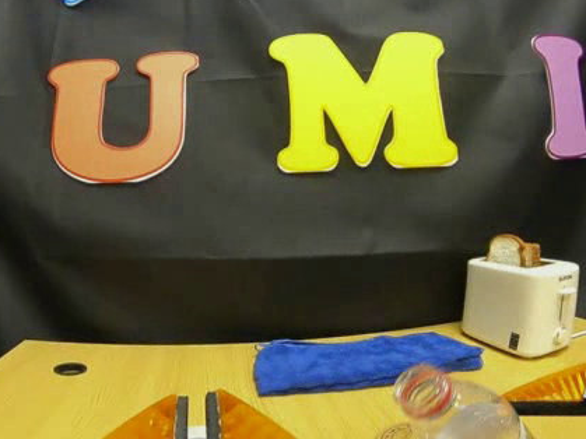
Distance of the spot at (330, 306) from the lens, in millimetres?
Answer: 791 mm.
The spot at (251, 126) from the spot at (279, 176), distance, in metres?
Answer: 0.116 m.
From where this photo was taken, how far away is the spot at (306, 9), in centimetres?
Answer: 79.9 cm.
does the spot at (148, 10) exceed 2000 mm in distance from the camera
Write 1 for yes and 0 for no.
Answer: 0
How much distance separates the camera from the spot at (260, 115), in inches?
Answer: 31.1 in.
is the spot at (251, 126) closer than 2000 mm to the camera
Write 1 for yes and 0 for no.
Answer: 1
